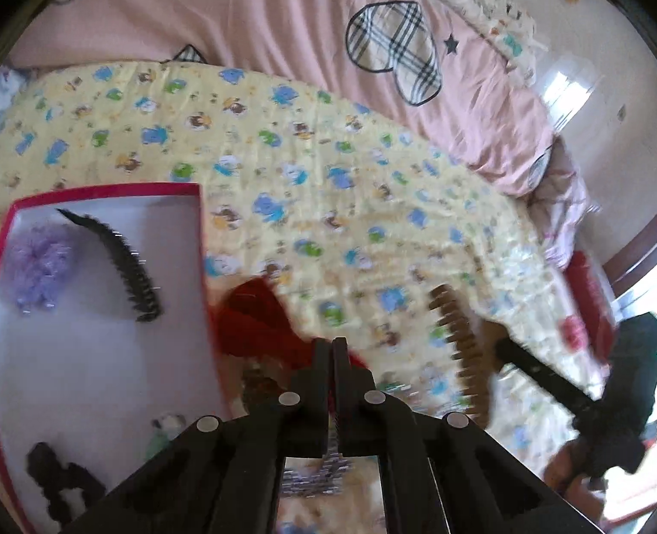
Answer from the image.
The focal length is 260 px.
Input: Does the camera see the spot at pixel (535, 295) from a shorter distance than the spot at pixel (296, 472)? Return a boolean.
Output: False
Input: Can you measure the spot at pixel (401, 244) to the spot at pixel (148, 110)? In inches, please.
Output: 13.8 inches
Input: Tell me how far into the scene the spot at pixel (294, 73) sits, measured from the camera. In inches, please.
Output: 12.1 inches
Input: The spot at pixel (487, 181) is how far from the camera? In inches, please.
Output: 21.3 inches
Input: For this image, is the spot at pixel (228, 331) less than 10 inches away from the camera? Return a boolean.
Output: True
